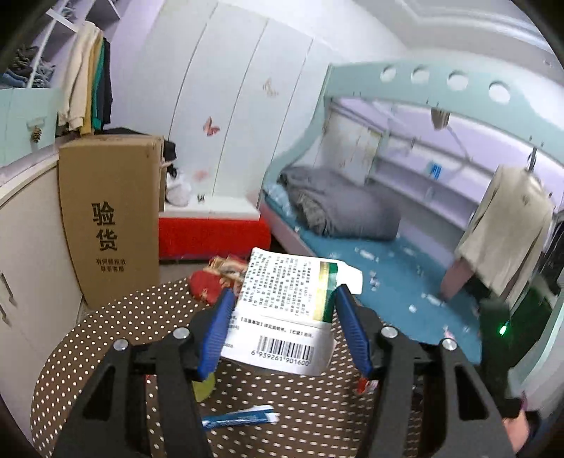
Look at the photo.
Tell which is farther away: the spot at pixel (302, 108) or the spot at pixel (282, 351). Answer in JSON.
=> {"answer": "spot at pixel (302, 108)"}
Is there a white printed box in this image? Answer in JSON.
=> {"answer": true}
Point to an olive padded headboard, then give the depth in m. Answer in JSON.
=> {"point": null, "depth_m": null}
